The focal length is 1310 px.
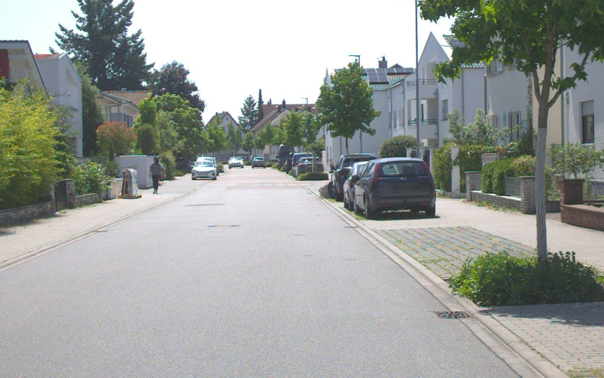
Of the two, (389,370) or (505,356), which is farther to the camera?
(505,356)

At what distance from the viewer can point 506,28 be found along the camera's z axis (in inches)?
563

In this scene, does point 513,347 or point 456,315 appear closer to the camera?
point 513,347

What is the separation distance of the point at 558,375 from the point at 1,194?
2367 centimetres

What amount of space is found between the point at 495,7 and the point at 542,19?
1344mm

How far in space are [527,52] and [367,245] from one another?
7445mm

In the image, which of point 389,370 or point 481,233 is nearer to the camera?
point 389,370

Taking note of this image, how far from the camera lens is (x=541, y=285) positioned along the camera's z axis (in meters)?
13.2

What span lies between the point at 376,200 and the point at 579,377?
24087mm

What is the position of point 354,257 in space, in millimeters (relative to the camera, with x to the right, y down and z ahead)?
(786, 1005, 19435)

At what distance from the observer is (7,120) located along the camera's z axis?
96.9 feet

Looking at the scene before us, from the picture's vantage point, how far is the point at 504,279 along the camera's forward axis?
13.5 meters

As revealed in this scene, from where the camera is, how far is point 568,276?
43.6 ft

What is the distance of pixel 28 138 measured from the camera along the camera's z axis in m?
32.8

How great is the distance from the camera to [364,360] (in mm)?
9810

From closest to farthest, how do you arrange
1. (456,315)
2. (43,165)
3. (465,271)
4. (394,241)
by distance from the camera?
(456,315), (465,271), (394,241), (43,165)

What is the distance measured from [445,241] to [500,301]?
8.93 metres

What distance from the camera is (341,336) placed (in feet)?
36.0

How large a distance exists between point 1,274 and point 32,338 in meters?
7.18

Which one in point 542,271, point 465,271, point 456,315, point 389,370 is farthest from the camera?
point 465,271

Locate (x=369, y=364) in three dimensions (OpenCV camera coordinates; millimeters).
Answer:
(490, 1263, 9470)

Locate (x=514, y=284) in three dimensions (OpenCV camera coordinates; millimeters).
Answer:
(2174, 973, 13389)

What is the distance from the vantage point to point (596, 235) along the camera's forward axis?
22.4 meters
